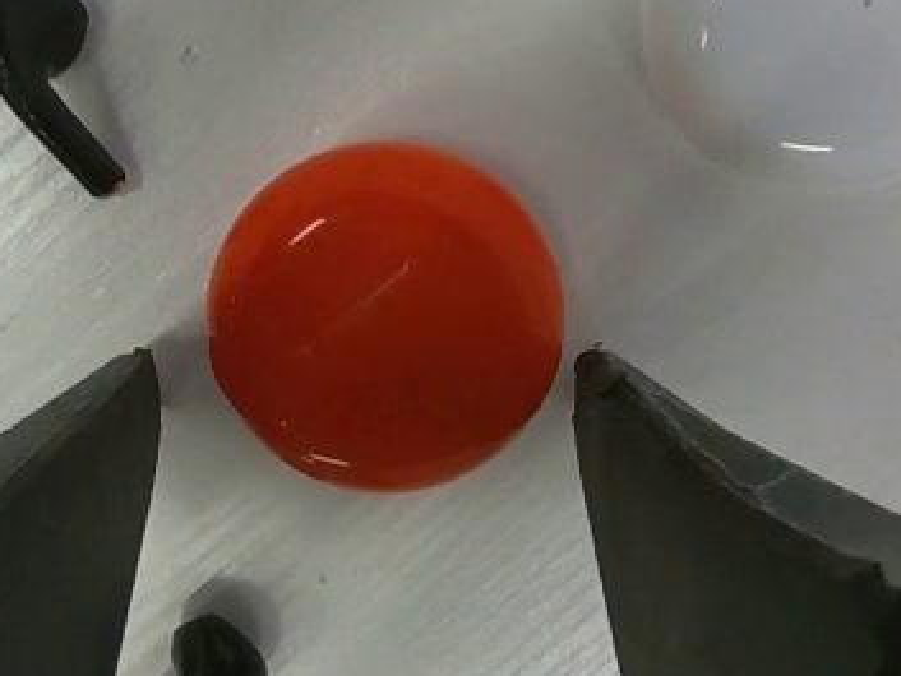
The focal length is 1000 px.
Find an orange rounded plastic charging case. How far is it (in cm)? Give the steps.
Position in the image: (386, 299)
Edges: (262, 191), (509, 439)
Size in the image = √((509 - 262)² + (439 - 191)²) = 350 px
Real size ≈ 4.9 cm
Depth = focal length × real size / size in the image = 1000 × 4.9 / 350 = 14.0 cm
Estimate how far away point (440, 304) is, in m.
0.134
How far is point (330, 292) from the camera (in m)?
0.134
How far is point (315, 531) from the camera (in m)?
0.156
